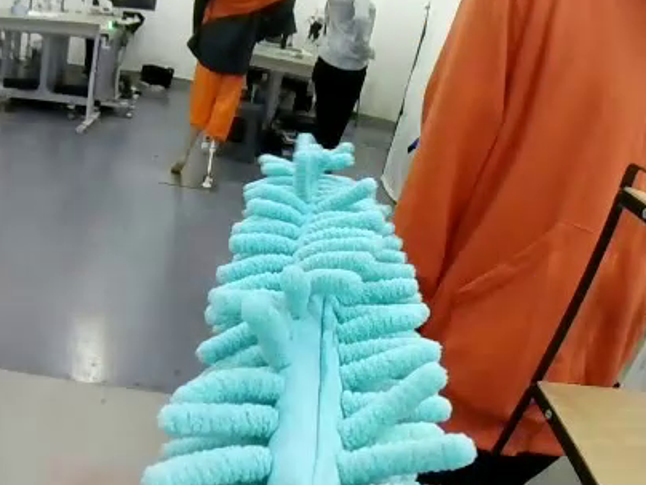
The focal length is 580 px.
Can you tell how far the spot at pixel column 98, row 180 is from the camera, in feet? Digits only. Answer: 11.0
In three-dimensional space, how far apart are the spot at pixel column 488, row 130 and the spot at pixel column 149, row 309, in feet? Digits only. Answer: 6.3
How far does the spot at pixel column 149, row 309 lie from the point of view of this shot, in feet? Digits only. Answer: 7.4
From the camera, how far is the spot at pixel column 19, row 210, in feet? Digits only. Answer: 9.0
